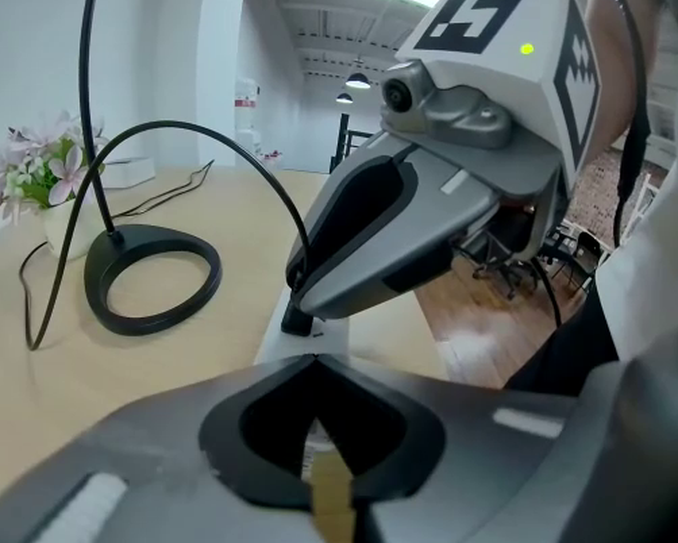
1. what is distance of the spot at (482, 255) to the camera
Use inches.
The spot at (482, 255) sits about 5.5 in away.
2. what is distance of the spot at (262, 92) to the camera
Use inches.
The spot at (262, 92) sits about 72.4 in away.
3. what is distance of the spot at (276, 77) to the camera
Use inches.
The spot at (276, 77) sits about 81.0 in away.
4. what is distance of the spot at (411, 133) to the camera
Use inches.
The spot at (411, 133) sits about 4.3 in away.
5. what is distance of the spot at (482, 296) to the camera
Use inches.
The spot at (482, 296) sits about 71.2 in away.
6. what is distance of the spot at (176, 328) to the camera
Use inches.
The spot at (176, 328) sits about 5.4 in away.
